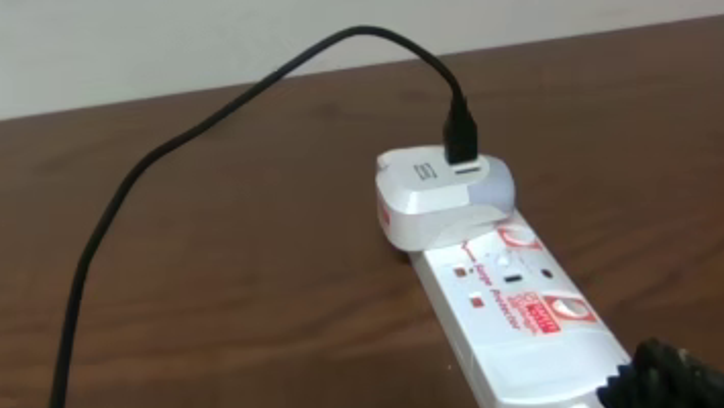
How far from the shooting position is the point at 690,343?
33.2 centimetres

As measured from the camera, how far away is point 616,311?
1.148 ft

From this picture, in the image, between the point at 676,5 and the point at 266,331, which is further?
the point at 676,5

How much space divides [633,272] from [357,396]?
0.553ft

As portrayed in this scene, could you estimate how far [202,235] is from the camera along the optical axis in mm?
414

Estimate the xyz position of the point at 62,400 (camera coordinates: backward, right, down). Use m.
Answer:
(-0.307, -0.145, 0.096)

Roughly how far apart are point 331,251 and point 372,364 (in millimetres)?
90

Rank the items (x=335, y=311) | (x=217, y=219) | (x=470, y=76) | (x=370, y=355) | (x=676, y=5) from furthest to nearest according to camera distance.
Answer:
1. (x=676, y=5)
2. (x=470, y=76)
3. (x=217, y=219)
4. (x=335, y=311)
5. (x=370, y=355)

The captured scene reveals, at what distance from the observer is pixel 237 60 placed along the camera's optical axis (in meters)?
0.602

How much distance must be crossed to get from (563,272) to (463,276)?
2.80 inches

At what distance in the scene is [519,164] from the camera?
1.530ft

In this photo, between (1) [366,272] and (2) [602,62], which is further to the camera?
(2) [602,62]

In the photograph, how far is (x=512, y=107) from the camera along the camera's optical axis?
1.760 ft

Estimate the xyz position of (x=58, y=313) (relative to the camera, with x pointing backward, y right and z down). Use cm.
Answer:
(-36.0, -17.3, 6.3)

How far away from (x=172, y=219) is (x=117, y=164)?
104mm

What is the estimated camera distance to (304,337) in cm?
33.8

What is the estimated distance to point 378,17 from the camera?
2.004 ft

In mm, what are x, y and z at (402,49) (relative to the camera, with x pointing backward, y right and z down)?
(-635, 37, -147)

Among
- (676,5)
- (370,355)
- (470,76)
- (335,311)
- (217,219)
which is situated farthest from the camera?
(676,5)

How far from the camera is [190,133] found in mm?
531

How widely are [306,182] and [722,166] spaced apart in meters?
0.267

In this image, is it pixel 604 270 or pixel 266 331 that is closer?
pixel 266 331

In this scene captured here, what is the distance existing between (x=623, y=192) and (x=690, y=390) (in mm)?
369
